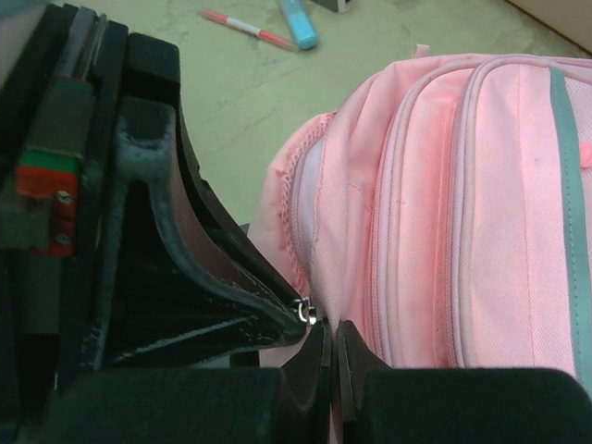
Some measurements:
Relative to the camera, the point at (x=271, y=224) is deeper than the point at (x=48, y=295) by 11.0 cm.
Along the camera's viewing axis, the point at (x=125, y=87) is 9.5 cm out.
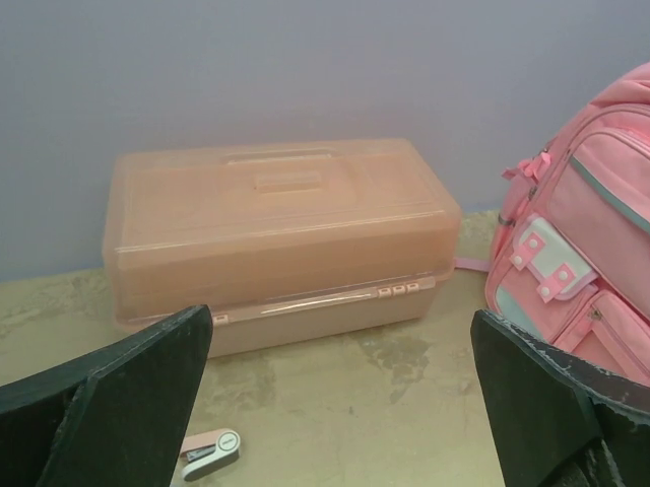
Along the camera's viewing axis, the point at (x=211, y=77) is 57.2 cm out.
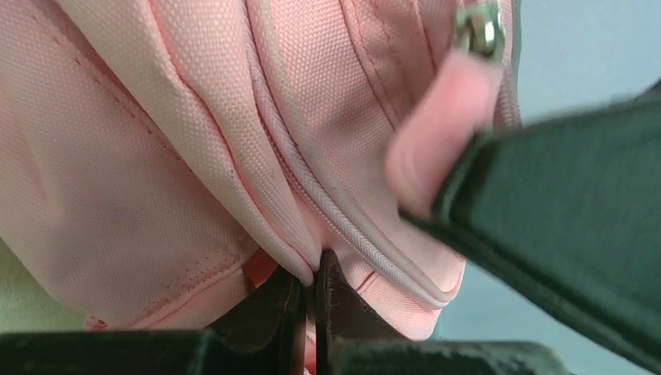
Along the camera's viewing axis, the point at (x=585, y=46) is 50.7 cm out.
